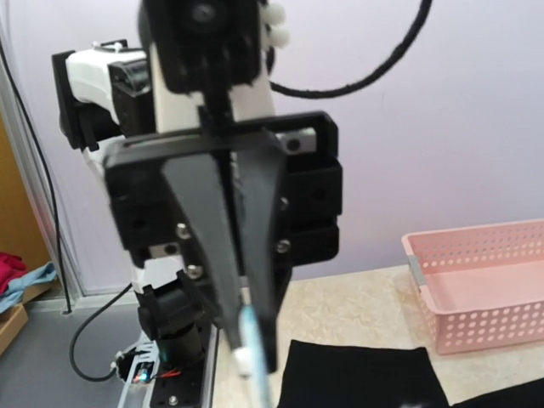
Query: Give the depth of the brooch near [252, 347] relative to the camera. I need it in cm. Number only.
Result: 10.7
Query: If I drew a straight line from the point at [527, 342] to the point at [273, 211], how long would it be? I need it in cm. Number only.
Result: 56.1
Query: Which is farther from the spot the photo was taken from, the point at [162, 116] or the point at [525, 326]?
Result: point at [525, 326]
Query: Please compare the point at [527, 342] and the point at [256, 206] and say which is nearer to the camera.
Result: point at [256, 206]
Query: How far is the point at [133, 92] from me, looking through this camera? I need it in cm. Number only.
Result: 27.2
Query: Guess how far the point at [63, 114] is from the lens. I need it in cm. Number only.
Result: 48.7
Query: How much is the distance from the brooch near [252, 347] to the point at [256, 206]? I need it in cm. Number only.
Result: 5.3
Query: What's the range from the camera to the point at [273, 211]? I need it in cm. Number only.
Result: 14.5
